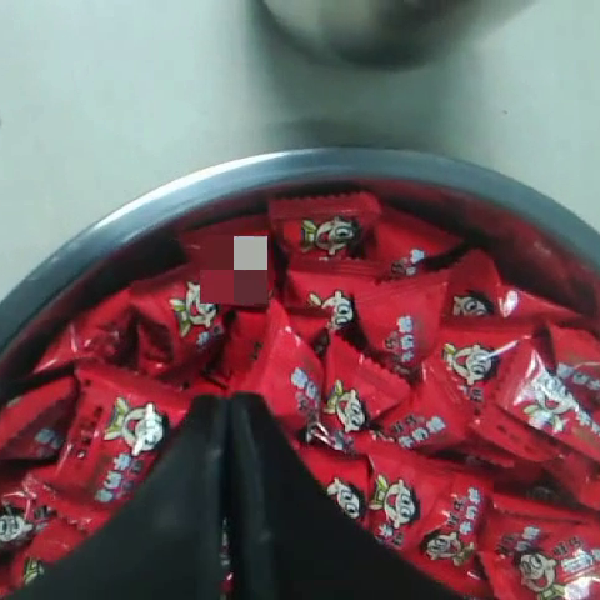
Prompt: To get to the steel bowl at (543, 246), must the red candy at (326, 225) move right or left in the picture?
Response: Right.

Prompt: Please say whether the red candy is too wide for gripper fingers that open to 1 centimetre. Return a boolean.
Response: True

